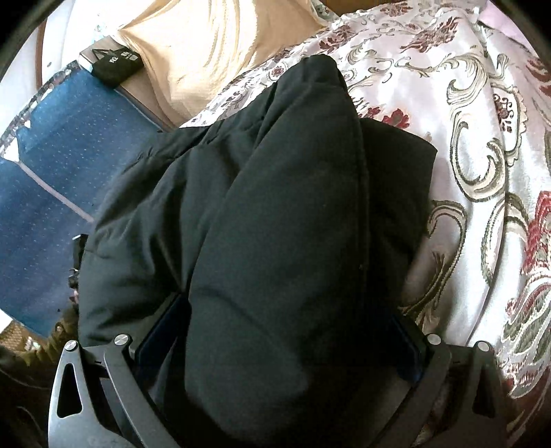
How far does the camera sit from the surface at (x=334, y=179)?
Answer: The camera is 8.0 cm from the surface at (x=334, y=179).
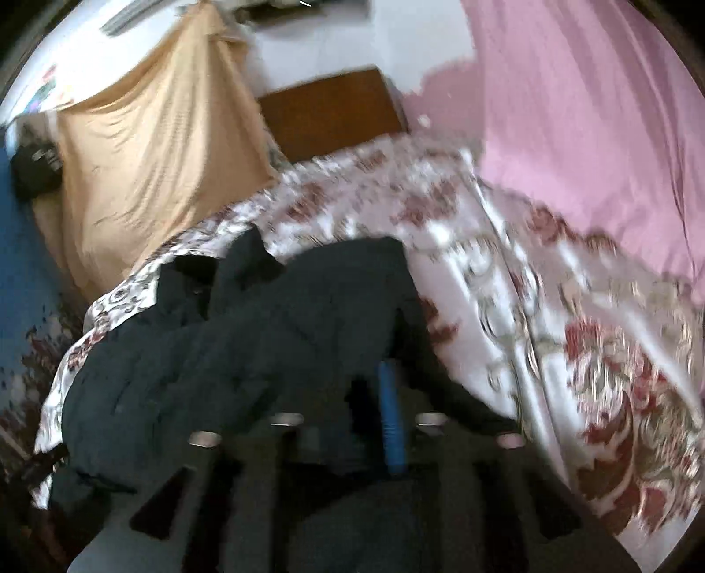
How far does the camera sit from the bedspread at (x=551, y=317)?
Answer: The camera is 16.9 cm from the bedspread at (x=551, y=317).
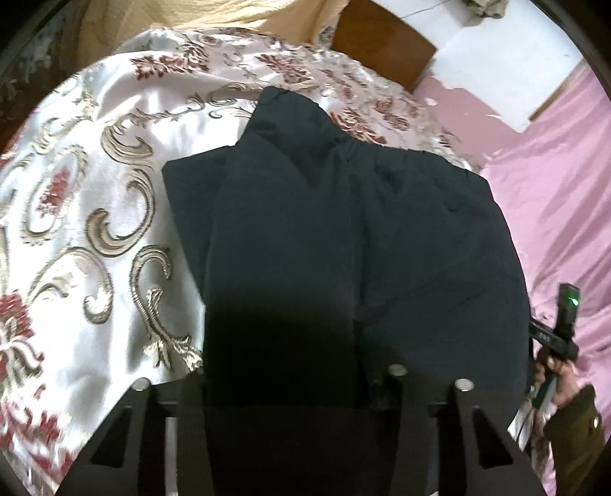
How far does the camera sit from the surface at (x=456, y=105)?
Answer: The camera is 94.5 cm from the surface at (x=456, y=105).
